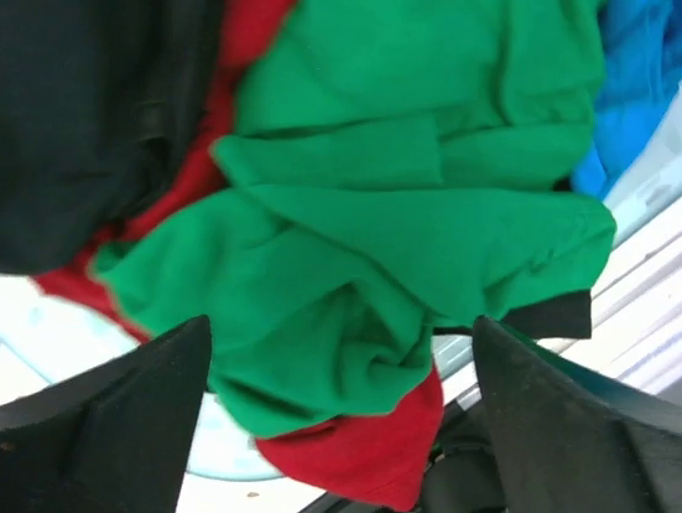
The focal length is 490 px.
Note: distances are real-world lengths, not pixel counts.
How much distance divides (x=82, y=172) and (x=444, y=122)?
0.429 feet

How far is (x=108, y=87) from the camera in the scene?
0.487 ft

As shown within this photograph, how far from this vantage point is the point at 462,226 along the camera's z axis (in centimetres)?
17.0

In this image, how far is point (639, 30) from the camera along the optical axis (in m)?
0.205

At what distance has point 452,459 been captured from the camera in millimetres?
310

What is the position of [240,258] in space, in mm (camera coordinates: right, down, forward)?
(-35, 1, 169)

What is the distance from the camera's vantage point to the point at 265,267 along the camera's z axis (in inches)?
6.55

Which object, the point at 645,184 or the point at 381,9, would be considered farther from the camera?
the point at 645,184

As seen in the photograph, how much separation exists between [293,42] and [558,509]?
0.141 meters

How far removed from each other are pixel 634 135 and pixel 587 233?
0.055 m

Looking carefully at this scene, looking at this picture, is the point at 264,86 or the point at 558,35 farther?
the point at 558,35

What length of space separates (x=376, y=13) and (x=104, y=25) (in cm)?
7.9

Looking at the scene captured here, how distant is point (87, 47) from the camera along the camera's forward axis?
5.54 inches

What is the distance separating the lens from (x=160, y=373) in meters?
0.108

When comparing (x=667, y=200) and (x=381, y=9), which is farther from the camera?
(x=667, y=200)

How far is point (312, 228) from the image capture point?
0.512 ft

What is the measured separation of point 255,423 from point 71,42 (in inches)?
5.90

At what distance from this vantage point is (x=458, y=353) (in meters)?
0.306

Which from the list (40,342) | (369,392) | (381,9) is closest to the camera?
(381,9)

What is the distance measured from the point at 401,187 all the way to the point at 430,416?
10.7 centimetres

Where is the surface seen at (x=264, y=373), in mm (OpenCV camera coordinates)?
(-28, 42, 174)

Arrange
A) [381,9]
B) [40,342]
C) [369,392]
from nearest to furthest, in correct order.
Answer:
[381,9] < [369,392] < [40,342]

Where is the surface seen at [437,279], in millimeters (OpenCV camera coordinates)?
(33, 8, 167)
